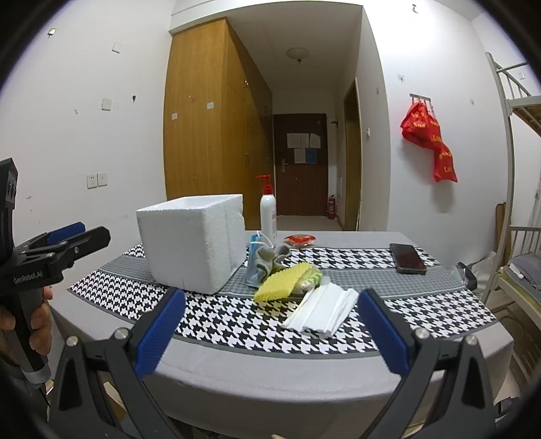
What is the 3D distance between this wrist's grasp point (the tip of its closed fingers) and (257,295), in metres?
0.199

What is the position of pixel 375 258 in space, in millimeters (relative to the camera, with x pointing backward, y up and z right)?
(-477, -74, 264)

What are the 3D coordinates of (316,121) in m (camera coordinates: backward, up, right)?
(-3.590, 2.112, 0.881)

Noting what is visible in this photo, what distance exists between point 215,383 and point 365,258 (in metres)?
0.439

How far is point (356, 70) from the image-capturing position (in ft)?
5.306

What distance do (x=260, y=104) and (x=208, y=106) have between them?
5.051 ft

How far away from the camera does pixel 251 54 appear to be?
2.006 m

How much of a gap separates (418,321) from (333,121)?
3.817 meters

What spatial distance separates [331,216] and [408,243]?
11.164ft

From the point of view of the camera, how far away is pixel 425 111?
3.228ft

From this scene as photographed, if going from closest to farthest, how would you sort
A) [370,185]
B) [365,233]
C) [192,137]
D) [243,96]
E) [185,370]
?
[185,370] < [365,233] < [192,137] < [370,185] < [243,96]

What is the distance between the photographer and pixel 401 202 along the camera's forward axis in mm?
1297

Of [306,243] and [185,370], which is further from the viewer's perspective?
[306,243]

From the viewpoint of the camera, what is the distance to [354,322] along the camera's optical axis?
0.899 feet

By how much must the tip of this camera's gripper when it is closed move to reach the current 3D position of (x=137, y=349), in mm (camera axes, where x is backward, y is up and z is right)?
(71, -10, -53)

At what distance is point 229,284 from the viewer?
0.402 meters

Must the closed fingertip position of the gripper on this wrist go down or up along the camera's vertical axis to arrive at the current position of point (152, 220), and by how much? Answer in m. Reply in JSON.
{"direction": "up", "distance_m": 0.054}

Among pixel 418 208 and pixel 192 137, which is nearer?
pixel 418 208

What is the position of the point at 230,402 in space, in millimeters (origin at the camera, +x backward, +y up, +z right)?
(-170, -195, -46)

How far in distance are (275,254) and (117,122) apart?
1495mm

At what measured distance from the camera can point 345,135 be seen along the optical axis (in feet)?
8.916

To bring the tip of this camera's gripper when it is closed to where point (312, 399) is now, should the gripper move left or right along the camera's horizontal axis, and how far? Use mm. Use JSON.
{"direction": "right", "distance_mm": 42}

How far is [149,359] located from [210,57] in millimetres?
2044

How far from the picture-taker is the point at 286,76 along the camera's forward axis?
111.03 inches

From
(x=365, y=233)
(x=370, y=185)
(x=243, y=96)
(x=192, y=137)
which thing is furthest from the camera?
(x=243, y=96)

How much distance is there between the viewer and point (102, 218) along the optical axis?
3.342 feet
